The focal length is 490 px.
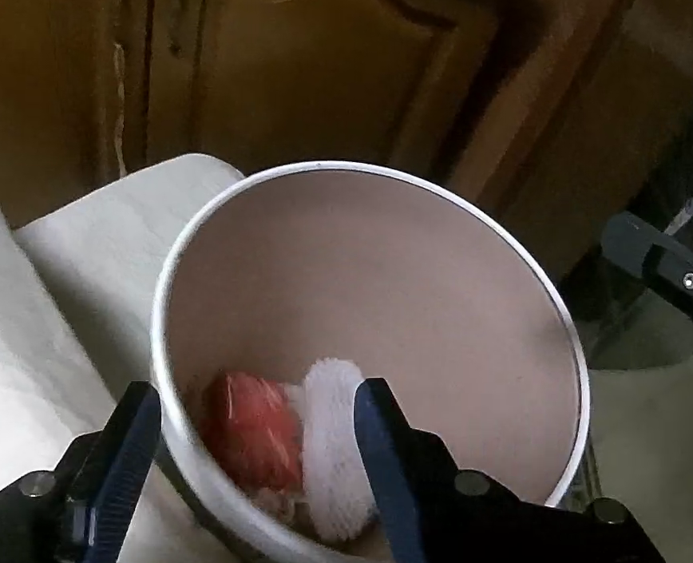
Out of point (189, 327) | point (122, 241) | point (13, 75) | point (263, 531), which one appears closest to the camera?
point (263, 531)

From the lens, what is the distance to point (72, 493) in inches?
2.68

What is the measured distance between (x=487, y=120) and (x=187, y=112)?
45.0cm

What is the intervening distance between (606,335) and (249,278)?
1109 mm

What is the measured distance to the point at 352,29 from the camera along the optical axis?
562 millimetres

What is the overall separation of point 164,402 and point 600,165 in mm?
675

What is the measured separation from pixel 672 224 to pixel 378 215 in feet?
3.057

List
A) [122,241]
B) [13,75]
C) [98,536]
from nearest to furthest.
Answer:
[98,536], [122,241], [13,75]

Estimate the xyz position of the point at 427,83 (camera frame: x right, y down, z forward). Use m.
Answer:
(0.120, -0.270, 0.640)

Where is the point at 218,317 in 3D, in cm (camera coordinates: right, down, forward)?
(-6.7, 1.9, 25.2)

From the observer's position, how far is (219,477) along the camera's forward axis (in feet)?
0.461

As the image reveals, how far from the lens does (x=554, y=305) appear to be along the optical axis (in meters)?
0.242

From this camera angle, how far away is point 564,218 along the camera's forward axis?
715mm

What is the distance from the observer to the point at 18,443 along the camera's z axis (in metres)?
0.141

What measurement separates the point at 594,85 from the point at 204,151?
0.551 meters

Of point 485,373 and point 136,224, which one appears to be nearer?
point 485,373

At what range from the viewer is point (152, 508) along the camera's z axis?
0.155 m

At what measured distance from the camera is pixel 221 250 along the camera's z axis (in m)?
0.225

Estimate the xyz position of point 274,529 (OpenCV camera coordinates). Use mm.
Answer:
(-19, 76, 136)

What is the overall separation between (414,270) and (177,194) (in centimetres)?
32.4

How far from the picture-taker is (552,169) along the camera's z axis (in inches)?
24.91

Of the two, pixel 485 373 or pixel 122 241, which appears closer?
pixel 485 373

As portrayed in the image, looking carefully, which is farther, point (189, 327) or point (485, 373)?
point (485, 373)
